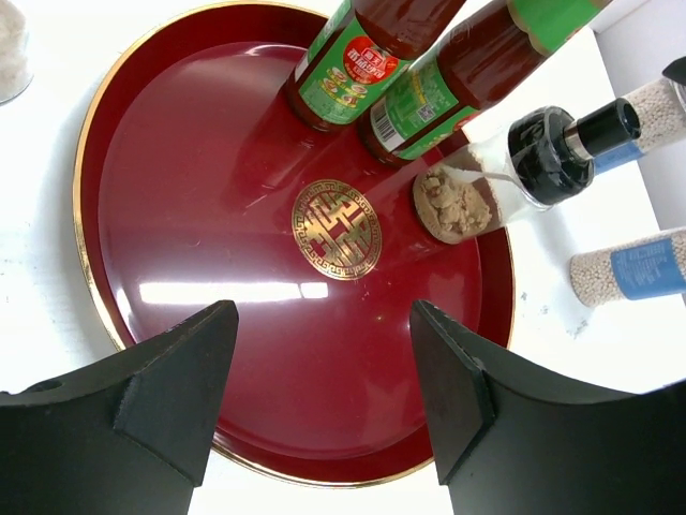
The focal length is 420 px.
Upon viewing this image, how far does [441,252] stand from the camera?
32.6cm

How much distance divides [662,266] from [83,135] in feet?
1.436

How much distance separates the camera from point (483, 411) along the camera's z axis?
7.5cm

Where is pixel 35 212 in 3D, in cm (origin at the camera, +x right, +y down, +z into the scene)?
(-13.7, -2.3, 18.9)

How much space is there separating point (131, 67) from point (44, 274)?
4.36 inches

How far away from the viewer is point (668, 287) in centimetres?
36.2

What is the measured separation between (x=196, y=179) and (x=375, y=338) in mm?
145

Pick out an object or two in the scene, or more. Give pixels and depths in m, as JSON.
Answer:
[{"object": "red tray", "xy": [161, 161], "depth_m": 0.224}, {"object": "black-lidded jar", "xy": [472, 193], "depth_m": 0.290}]

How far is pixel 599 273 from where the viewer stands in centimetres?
40.2

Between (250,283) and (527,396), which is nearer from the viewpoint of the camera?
(527,396)

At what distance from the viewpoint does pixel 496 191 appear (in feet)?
0.902

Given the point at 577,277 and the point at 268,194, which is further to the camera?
the point at 577,277

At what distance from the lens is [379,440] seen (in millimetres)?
250

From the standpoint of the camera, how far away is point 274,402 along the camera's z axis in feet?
0.731

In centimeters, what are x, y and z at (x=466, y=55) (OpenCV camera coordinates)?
(7.3, -11.6, 23.1)

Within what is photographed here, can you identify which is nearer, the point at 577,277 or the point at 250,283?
the point at 250,283

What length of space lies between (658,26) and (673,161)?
21.8cm

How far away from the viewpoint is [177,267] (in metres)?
0.214
